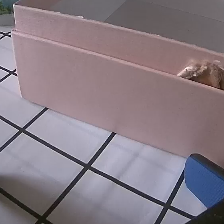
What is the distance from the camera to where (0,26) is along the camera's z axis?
0.265 metres

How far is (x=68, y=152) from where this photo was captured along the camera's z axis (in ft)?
0.536

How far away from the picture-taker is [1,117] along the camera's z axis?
0.589 feet

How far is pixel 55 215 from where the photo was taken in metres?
0.135

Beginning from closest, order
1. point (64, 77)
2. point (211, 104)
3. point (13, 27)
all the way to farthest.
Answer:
point (211, 104)
point (64, 77)
point (13, 27)

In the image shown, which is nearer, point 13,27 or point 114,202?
point 114,202

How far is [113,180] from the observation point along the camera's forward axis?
15.2 centimetres

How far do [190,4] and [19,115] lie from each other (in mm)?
211

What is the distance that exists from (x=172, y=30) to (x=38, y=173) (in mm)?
183

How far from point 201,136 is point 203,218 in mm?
83

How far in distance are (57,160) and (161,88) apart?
6.8 centimetres

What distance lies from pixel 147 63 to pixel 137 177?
0.060m

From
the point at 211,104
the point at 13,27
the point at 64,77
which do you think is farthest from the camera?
the point at 13,27

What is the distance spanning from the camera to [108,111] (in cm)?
16.4

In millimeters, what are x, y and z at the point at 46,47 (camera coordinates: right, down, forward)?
(-34, -34, 152)

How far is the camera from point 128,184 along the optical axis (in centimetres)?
15.1

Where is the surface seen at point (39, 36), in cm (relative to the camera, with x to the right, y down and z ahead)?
(-3.8, -4.0, 15.1)

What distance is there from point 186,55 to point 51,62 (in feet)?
0.241

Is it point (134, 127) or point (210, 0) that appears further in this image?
point (210, 0)

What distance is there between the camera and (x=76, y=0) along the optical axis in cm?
20.8

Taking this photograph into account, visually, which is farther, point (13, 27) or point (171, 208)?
point (13, 27)

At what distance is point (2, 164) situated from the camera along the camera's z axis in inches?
6.06

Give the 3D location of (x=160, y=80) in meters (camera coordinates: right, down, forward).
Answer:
(0.023, -0.014, 0.136)
